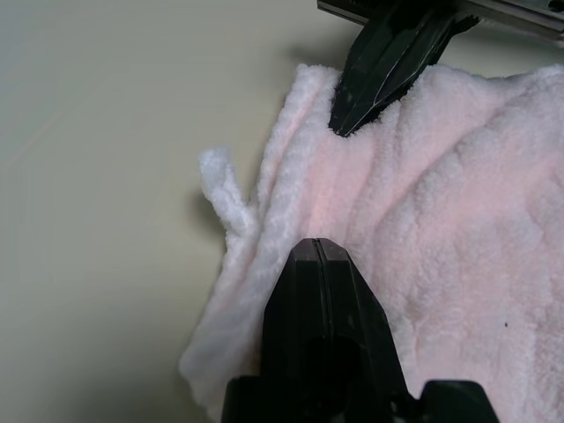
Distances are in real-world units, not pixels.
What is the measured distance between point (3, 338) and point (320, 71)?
0.156 meters

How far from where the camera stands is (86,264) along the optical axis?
0.128m

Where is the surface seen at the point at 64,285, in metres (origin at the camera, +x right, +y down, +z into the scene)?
(-0.078, 0.025, 0.123)

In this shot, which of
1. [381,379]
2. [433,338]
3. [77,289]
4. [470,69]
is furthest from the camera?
[470,69]

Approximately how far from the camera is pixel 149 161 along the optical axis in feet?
0.521

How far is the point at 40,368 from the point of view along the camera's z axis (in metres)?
0.107

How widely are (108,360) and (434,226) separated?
10.9 centimetres

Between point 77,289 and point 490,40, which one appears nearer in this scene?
point 77,289

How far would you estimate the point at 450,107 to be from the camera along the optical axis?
4.89 inches

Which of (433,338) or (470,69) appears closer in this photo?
(433,338)

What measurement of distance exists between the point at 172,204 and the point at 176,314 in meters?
0.048

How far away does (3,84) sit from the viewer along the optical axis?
0.185 metres

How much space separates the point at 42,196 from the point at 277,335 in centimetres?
12.4

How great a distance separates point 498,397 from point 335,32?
23.1 cm

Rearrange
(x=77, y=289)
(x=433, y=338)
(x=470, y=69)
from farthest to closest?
(x=470, y=69) → (x=77, y=289) → (x=433, y=338)

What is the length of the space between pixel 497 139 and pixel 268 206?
7.7 cm

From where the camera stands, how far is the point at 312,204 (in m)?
0.119

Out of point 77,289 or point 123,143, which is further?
point 123,143

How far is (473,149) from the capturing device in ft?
0.363

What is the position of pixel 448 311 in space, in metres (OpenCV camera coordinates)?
(0.043, 0.025, 0.091)

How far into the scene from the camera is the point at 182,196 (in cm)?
14.8

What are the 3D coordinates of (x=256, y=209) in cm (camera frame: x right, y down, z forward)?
(-0.9, -0.2, 12.1)

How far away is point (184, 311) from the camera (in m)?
0.120
